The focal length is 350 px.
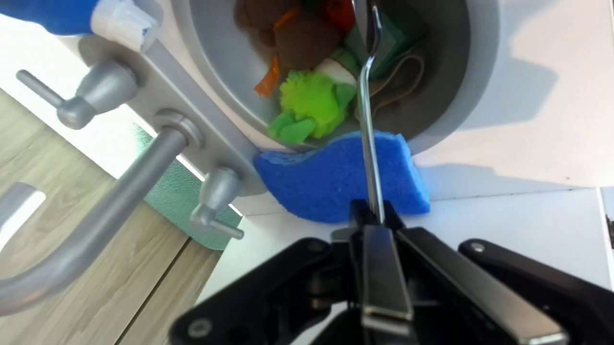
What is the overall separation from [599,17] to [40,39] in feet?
1.702

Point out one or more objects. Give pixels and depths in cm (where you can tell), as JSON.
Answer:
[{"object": "round sink", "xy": [484, 63], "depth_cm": 14.7}, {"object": "ladle", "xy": [366, 110]}, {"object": "grey tap", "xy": [119, 204], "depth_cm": 20.8}, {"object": "blue sponge", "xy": [330, 177], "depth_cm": 22.7}]

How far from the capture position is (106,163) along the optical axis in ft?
1.995

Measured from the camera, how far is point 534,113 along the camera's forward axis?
0.161 meters

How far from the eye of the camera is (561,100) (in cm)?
15.1

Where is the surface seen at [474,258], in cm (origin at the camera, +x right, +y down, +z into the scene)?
(5.4, 2.7, 11.4)

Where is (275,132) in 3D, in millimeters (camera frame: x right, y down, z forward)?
(-21, -28, 230)

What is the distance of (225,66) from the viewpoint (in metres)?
0.219

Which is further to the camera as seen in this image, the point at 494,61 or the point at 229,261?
the point at 229,261

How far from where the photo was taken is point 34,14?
0.572ft

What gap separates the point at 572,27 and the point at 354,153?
4.45 inches

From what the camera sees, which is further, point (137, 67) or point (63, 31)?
point (137, 67)

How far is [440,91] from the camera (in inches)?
7.02

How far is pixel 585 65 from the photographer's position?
13.6 cm

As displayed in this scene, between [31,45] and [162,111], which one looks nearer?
[162,111]

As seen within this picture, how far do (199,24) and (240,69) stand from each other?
37 mm

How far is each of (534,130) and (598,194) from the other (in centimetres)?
5.3

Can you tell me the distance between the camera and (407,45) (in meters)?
0.188
